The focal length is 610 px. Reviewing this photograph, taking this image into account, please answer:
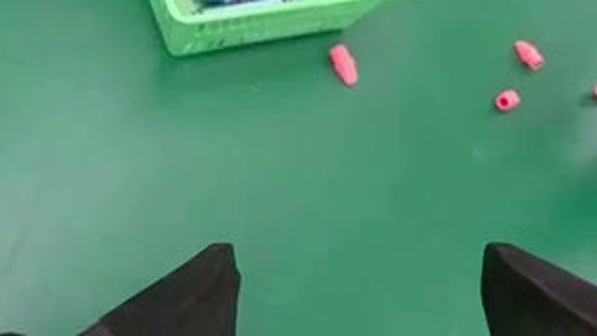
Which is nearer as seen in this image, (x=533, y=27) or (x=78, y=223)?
(x=78, y=223)

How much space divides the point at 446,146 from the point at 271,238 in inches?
5.80

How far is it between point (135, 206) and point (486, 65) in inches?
11.15

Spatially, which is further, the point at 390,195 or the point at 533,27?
the point at 533,27

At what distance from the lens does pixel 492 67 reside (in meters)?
0.460

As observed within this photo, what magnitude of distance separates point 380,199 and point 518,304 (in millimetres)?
291

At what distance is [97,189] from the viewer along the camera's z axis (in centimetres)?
31.6

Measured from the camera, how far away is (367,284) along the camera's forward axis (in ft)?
1.171

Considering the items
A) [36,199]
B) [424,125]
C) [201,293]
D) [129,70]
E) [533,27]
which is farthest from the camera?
[533,27]

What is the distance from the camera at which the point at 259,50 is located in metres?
0.385

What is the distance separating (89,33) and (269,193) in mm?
136

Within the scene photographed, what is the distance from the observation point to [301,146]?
372mm

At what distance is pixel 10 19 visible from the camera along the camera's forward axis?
0.329 meters

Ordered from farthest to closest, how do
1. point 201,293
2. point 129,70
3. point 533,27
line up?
point 533,27 → point 129,70 → point 201,293

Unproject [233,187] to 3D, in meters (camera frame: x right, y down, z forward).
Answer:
(-0.037, 0.011, 0.346)

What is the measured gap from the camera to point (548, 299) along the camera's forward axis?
8.2 cm

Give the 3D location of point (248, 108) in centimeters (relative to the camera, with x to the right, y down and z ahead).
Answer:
(-3.0, -3.6, 36.7)

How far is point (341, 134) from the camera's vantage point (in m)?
0.386

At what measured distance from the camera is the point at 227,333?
0.096 meters

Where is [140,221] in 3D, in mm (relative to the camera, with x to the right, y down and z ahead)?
(-82, 28, 319)

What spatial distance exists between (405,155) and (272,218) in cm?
10.5

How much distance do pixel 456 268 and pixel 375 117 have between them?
0.360ft

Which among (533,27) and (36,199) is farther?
(533,27)
